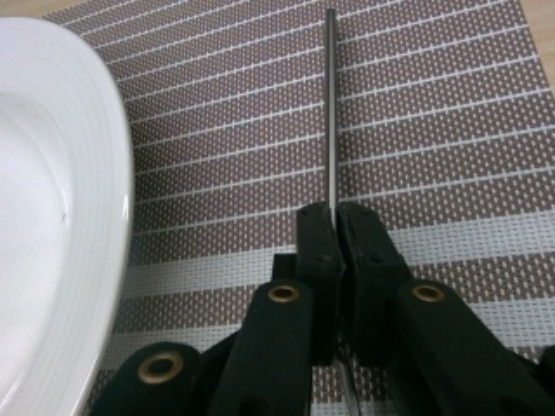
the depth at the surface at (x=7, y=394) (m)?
0.127 meters
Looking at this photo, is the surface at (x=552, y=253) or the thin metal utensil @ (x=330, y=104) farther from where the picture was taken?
the thin metal utensil @ (x=330, y=104)
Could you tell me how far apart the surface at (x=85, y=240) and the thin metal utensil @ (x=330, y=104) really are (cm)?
8.5 centimeters
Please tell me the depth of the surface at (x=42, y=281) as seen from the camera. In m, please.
0.140 meters
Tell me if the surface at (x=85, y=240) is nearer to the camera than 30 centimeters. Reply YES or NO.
YES
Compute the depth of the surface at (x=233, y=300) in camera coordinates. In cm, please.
12.0 centimeters
